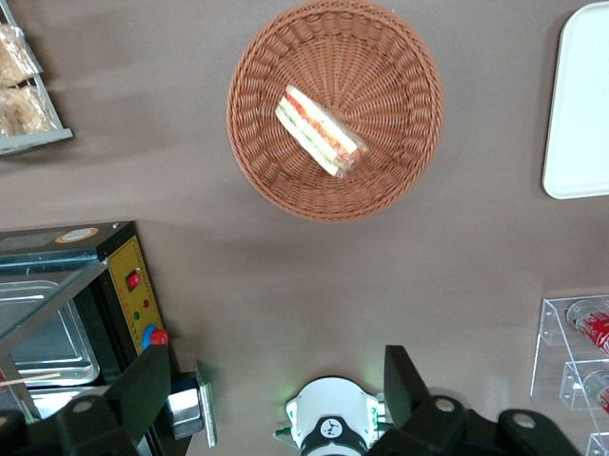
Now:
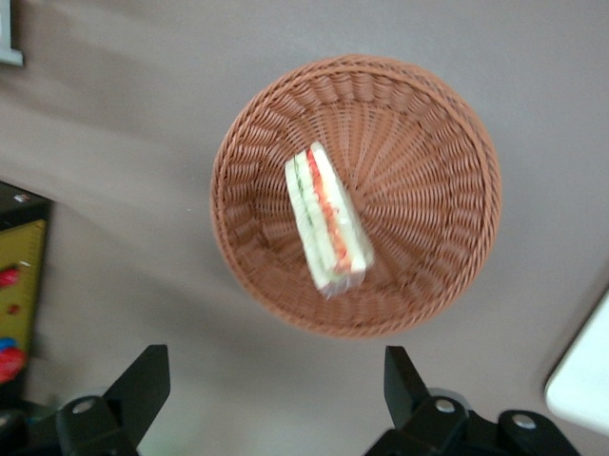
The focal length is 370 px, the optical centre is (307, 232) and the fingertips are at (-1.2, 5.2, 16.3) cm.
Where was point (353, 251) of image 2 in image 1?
[345, 140]
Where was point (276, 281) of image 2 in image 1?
[308, 198]
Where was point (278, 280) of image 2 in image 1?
[309, 197]
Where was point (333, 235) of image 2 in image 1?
[327, 138]
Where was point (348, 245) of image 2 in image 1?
[339, 138]
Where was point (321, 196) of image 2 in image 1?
[307, 118]
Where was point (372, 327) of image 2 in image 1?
[388, 196]
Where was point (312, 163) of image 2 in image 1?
[292, 101]
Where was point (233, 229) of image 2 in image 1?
[262, 174]
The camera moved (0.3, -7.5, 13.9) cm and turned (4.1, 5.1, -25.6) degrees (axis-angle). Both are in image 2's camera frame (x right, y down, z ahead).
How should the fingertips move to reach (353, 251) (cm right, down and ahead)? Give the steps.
Match in image 1: (345, 140)
Lens distortion: small
With the camera's turn undone = (345, 140) rotated by (-4.1, -5.1, 25.6) degrees = (342, 185)
Disparity in y = 185 - 251 = -66 px
Pixels from centre = 185 - 232 = -47 px
Depth = (focal length * move down - pixels from centre * move ahead) / disparity = (370 * (-7.5) - (-47) * 13.9) / (-66) = (-2775 - (-653.3)) / (-66) = -2121.7 / (-66) = 32.1 cm
Right of the camera = (x - centre x) * depth / focal length = (353 - 307) * 32.1 / 370 = 4.0 cm
Down from the camera = (y - centre y) * depth / focal length = (251 - 232) * 32.1 / 370 = 1.6 cm
Offset = (right, down, depth) - fingertips = (4.0, 1.6, 32.1) - (-1.2, 5.2, 16.3) = (5.2, -3.6, 15.8) cm
Would the fingertips close on that exact spot? no
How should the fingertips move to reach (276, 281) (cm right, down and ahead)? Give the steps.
Match in image 1: (308, 198)
Lens distortion: small
With the camera's turn undone = (308, 198) rotated by (-4.1, -5.1, 25.6) degrees = (285, 220)
Disparity in y = 220 - 281 = -61 px
Pixels from centre = 220 - 232 = -12 px
Depth = (focal length * move down - pixels from centre * move ahead) / disparity = (370 * (-7.5) - (-12) * 13.9) / (-61) = (-2775 - (-166.8)) / (-61) = -2608.2 / (-61) = 42.8 cm
Right of the camera = (x - centre x) * depth / focal length = (276 - 307) * 42.8 / 370 = -3.6 cm
Down from the camera = (y - centre y) * depth / focal length = (281 - 232) * 42.8 / 370 = 5.7 cm
Offset = (right, down, depth) - fingertips = (-3.6, 5.7, 42.8) - (-1.2, 5.2, 16.3) = (-2.4, 0.5, 26.5) cm
Would the fingertips close on that exact spot? no
